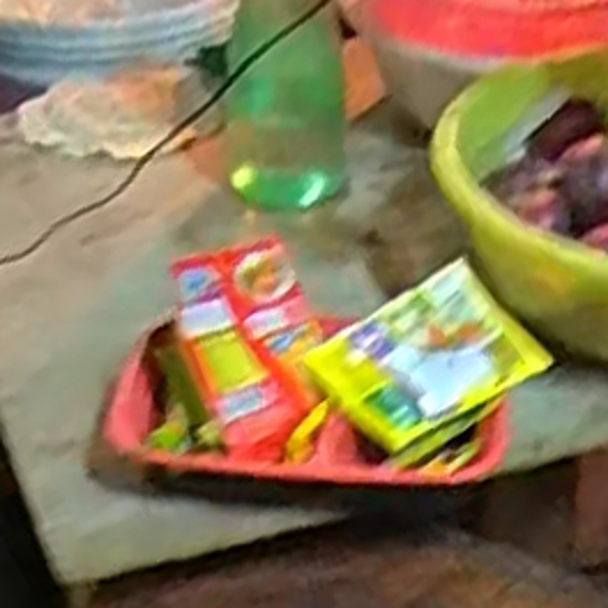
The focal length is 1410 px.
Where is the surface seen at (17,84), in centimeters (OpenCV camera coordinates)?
(-26.1, -19.9, 128.8)

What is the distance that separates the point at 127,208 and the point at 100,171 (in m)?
0.126

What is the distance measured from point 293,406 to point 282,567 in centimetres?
9.5

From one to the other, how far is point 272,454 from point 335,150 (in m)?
0.360

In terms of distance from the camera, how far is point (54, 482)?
77.4 centimetres

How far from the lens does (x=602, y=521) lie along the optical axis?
97.6 cm

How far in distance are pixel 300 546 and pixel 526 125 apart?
0.342 m

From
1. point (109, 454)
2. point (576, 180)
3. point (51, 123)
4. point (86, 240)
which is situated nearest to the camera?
point (109, 454)

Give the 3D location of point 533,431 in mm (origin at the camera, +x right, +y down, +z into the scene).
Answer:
(133, 74, 820)

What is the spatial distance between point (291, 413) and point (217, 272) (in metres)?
0.095

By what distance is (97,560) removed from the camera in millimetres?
740

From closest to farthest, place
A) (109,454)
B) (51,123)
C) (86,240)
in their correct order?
(109,454) < (86,240) < (51,123)

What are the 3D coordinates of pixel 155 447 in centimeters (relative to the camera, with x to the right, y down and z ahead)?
(-8.0, 7.7, 75.0)

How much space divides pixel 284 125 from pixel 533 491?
32.7 centimetres

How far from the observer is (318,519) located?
770mm

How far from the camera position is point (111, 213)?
102.1cm

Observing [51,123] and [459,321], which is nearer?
[459,321]

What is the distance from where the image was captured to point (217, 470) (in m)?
0.759

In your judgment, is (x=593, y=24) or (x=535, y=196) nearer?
(x=535, y=196)

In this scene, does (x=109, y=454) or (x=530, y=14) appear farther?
(x=530, y=14)

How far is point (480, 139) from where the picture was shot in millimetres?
944

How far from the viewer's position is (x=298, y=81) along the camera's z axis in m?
1.061

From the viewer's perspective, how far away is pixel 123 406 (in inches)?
31.43
